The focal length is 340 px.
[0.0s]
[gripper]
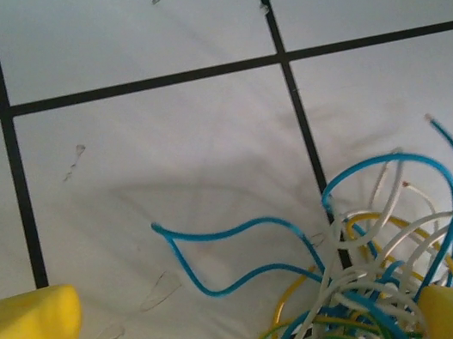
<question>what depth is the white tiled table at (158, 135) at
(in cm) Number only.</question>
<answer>12.1</answer>
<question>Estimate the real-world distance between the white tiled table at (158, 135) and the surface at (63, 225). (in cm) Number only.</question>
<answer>4.3</answer>
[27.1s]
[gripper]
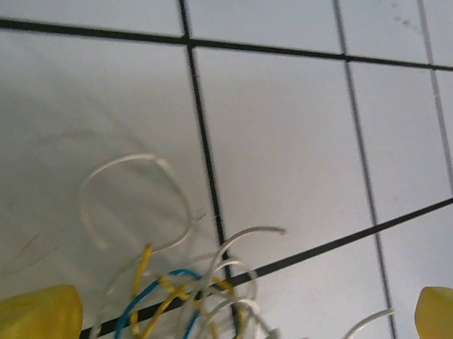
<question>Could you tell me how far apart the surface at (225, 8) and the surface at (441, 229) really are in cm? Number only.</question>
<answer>20.3</answer>
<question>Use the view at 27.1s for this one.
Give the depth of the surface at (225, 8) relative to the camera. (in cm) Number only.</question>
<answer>15.3</answer>
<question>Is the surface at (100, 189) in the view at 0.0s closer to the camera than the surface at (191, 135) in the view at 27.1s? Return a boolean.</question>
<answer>true</answer>
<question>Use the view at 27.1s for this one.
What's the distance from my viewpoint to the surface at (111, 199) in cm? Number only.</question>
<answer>11.8</answer>
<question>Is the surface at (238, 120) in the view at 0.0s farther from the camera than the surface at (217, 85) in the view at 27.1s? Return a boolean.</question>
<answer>false</answer>
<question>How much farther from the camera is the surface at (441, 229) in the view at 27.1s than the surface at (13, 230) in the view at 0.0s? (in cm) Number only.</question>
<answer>11.7</answer>
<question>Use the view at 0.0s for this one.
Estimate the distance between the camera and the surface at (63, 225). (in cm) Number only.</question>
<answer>11.2</answer>
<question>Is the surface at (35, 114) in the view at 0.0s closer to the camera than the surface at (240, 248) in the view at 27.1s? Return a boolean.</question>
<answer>true</answer>
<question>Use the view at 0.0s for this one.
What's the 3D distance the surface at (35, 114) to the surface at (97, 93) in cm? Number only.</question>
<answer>2.2</answer>
